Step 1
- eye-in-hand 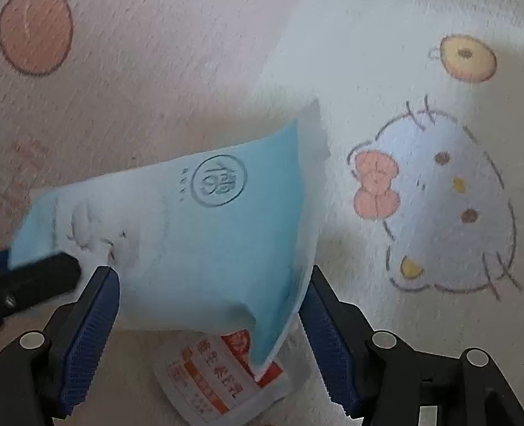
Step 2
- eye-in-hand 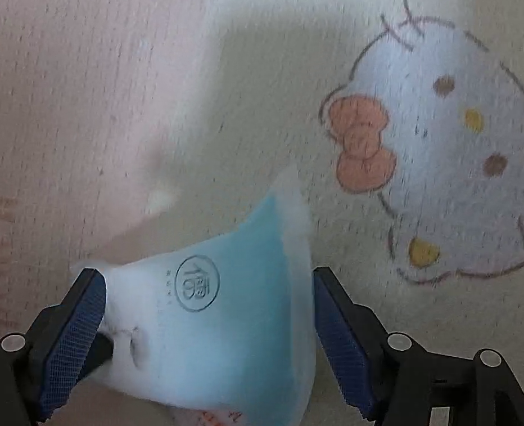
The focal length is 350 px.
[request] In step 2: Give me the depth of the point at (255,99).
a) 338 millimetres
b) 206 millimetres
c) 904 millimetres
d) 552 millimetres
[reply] b
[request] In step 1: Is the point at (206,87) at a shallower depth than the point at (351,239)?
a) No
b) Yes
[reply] a
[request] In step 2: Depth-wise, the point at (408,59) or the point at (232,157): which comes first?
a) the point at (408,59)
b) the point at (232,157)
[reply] a
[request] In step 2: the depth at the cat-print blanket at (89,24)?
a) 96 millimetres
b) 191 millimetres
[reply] b
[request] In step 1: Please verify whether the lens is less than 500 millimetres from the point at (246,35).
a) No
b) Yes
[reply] b
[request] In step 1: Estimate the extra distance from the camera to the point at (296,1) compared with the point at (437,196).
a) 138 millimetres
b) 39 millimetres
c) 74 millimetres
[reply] c
